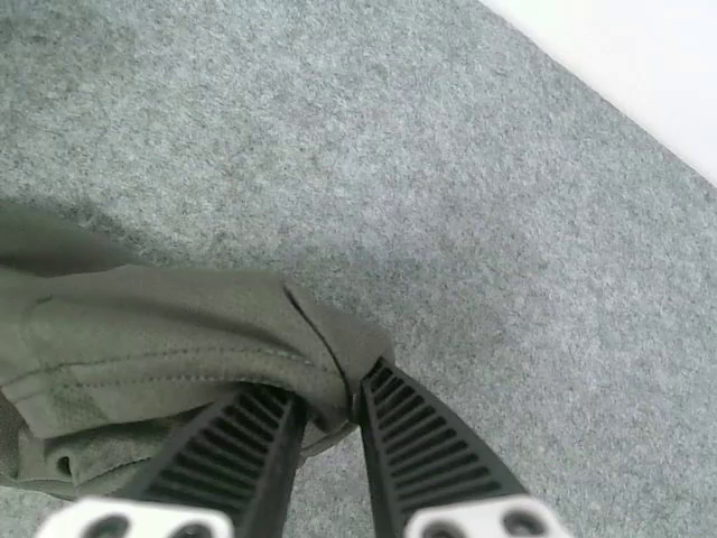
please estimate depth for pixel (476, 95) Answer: about 34.4 centimeters
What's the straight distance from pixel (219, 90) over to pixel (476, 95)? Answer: about 17.0 centimeters
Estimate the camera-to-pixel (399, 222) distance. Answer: about 31.1 centimeters
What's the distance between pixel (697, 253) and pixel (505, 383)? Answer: about 20.8 centimeters
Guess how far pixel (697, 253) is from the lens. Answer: about 40.2 centimeters
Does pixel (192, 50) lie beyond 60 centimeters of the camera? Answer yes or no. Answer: no
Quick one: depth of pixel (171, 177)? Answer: about 26.6 centimeters
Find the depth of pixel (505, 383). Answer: about 32.4 centimeters
